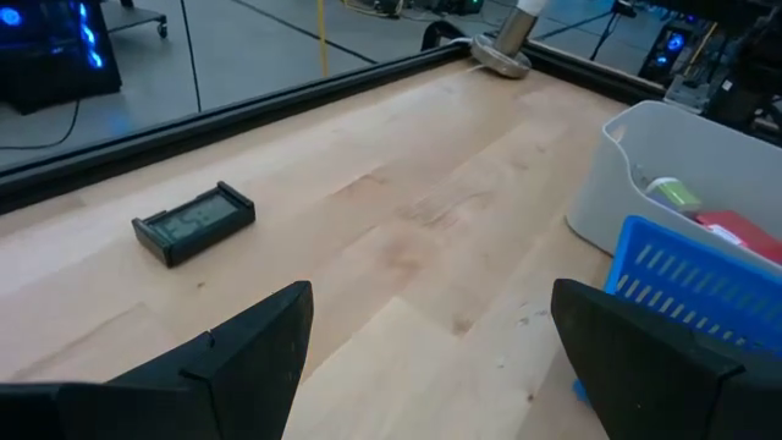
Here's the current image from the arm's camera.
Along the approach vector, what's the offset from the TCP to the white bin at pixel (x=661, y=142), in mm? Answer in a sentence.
In the gripper's forward direction, the gap from the tips to the white bin at pixel (x=661, y=142) measures 250 mm.
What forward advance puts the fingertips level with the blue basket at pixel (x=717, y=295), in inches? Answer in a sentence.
Ignoring sideways offset, the blue basket at pixel (x=717, y=295) is ahead of the fingertips along the approach axis by 4.2 in.
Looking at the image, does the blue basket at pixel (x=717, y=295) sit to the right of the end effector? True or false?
true
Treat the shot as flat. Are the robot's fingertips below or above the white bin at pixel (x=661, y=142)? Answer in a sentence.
In the shot, the robot's fingertips are below the white bin at pixel (x=661, y=142).
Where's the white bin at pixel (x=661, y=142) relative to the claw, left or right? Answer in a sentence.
To bring the tool in line with the white bin at pixel (x=661, y=142), nudge it right.
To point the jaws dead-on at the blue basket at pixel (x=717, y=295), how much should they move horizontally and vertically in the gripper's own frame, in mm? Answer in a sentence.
The sideways and vertical offset from the gripper's axis to the blue basket at pixel (x=717, y=295) is 180 mm to the right and 63 mm down.
